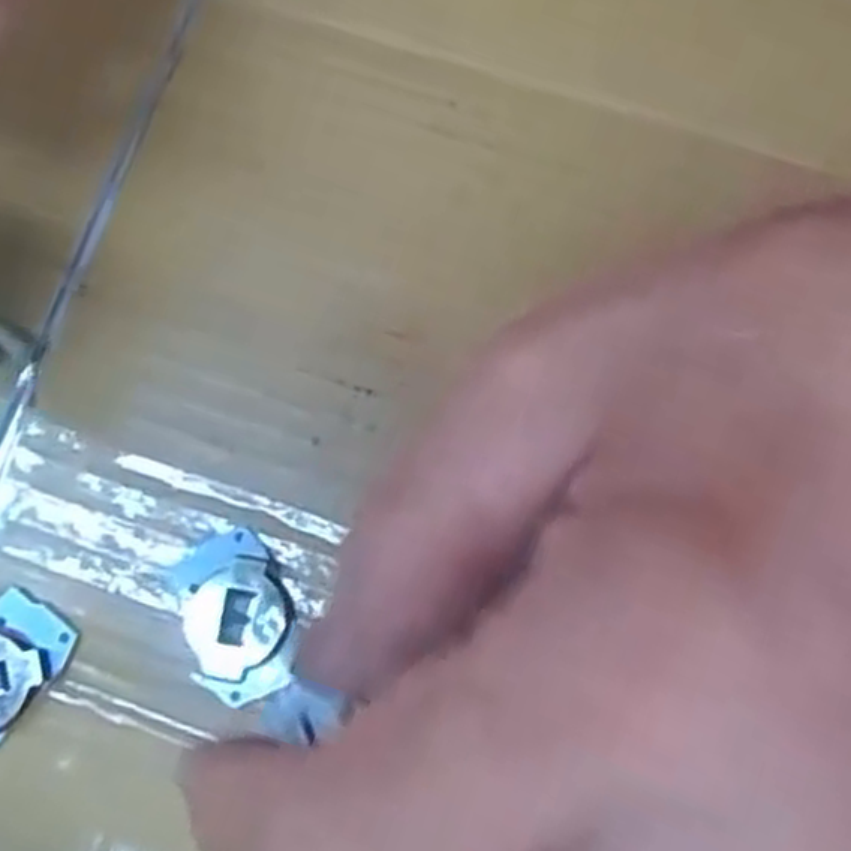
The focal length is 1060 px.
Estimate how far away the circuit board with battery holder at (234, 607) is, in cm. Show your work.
Opposite edges: (213, 534), (263, 699)
Actual size: about 3.2 cm
Size in pixels = sqrt((263 - 213)^2 + (699 - 534)^2) = 172 px
Depth = focal length * actual size / size in pixels = 1060 * 3.2 / 172 = 19.7 cm
